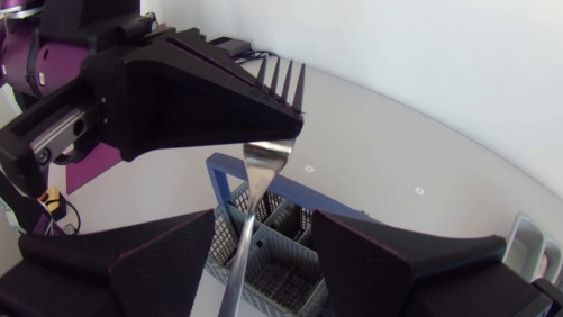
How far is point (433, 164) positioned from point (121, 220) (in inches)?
27.06

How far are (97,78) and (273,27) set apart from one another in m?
0.977

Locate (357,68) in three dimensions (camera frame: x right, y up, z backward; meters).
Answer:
(0.245, 0.283, -0.749)

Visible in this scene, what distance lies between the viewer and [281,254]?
328mm

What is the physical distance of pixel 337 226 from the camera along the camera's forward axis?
0.096 metres

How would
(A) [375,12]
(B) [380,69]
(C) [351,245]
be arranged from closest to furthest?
(C) [351,245], (A) [375,12], (B) [380,69]

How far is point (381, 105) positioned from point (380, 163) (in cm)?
24.0

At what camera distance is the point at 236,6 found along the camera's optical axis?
101.6 centimetres

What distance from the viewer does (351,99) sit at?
2.339 feet

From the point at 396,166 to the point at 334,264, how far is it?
467mm

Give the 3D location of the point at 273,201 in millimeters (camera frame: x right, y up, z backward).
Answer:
(-11, -60, -350)

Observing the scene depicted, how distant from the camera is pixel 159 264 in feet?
0.215

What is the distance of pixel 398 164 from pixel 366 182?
0.305 feet

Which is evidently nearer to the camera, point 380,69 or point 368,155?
point 368,155

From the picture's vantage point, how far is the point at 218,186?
0.288 m

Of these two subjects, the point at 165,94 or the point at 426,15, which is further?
the point at 426,15

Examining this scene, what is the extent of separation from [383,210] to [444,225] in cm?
12.5

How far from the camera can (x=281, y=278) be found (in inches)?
13.58

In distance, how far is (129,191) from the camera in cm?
51.9

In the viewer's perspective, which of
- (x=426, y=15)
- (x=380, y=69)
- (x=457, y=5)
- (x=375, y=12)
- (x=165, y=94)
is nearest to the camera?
(x=165, y=94)

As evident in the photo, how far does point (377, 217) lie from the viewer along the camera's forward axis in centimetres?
42.7

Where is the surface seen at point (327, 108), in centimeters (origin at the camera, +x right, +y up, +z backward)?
(12.8, 13.7, -69.1)
